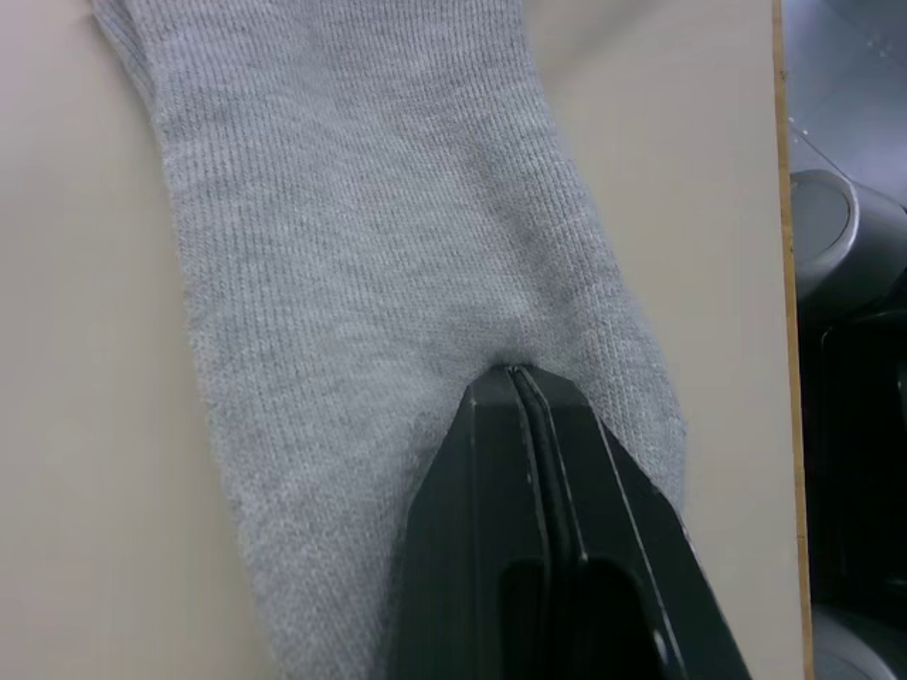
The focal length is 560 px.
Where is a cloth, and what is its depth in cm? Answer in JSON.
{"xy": [391, 237], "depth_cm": 9.9}
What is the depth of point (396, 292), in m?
0.095
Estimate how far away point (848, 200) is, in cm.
30.3
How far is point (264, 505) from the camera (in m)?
0.067
